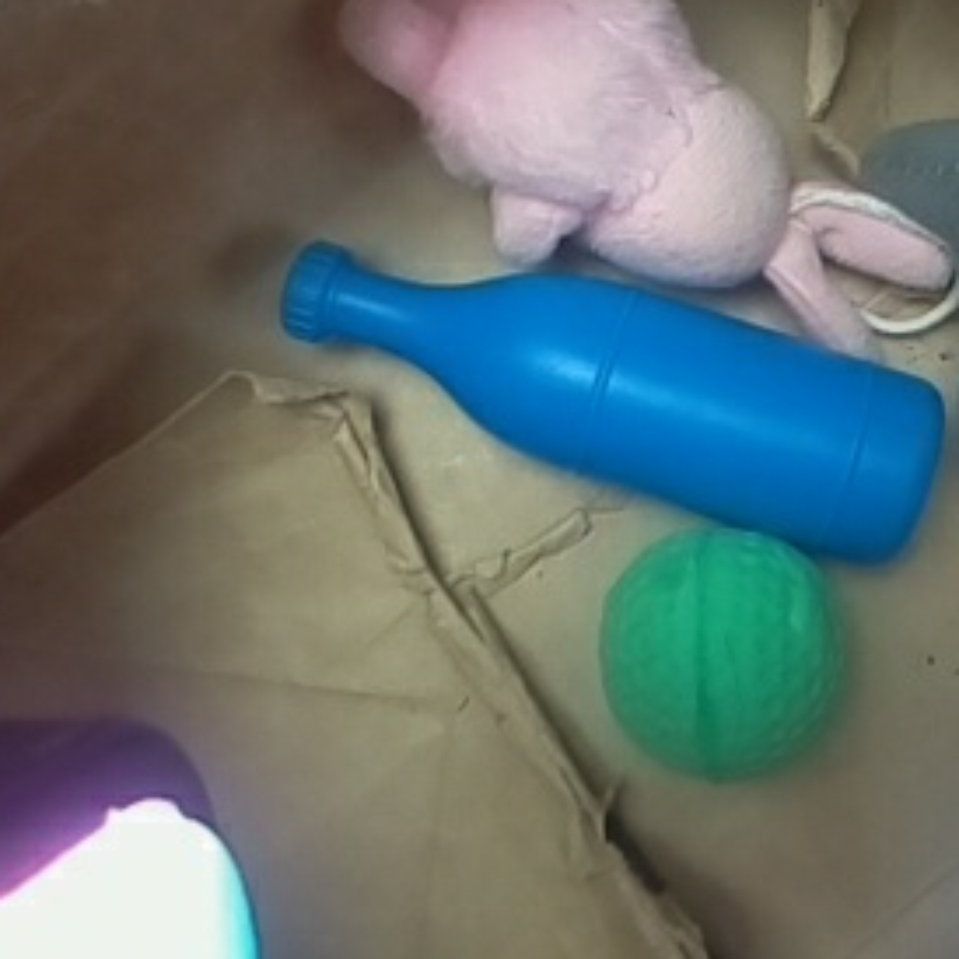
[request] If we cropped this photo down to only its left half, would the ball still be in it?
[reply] no
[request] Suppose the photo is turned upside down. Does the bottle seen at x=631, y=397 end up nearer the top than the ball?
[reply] no
